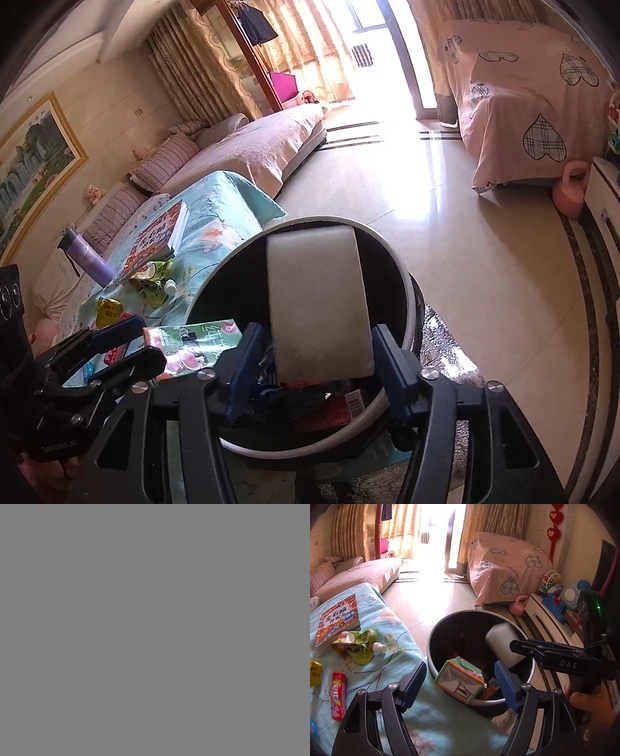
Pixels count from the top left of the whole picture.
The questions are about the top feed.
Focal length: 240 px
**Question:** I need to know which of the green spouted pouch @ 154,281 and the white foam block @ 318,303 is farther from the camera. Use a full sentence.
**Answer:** Of the green spouted pouch @ 154,281 and the white foam block @ 318,303, the more remote from the camera is the green spouted pouch.

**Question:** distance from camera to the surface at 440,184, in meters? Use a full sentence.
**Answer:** From where the picture was taken, the surface at 440,184 is about 0.982 m away.

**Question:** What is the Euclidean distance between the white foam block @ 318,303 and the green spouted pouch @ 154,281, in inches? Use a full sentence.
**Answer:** Going straight from the white foam block @ 318,303 to the green spouted pouch @ 154,281 covers 11.7 in.

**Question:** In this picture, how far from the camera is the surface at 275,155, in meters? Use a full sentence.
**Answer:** The estimated depth of the surface at 275,155 from the camera is 1.274 m.

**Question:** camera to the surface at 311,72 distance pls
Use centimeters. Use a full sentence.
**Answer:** From the lens, the surface at 311,72 is about 259.5 cm away.

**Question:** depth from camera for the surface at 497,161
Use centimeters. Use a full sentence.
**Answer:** The surface at 497,161 sits 62.6 cm from the camera.

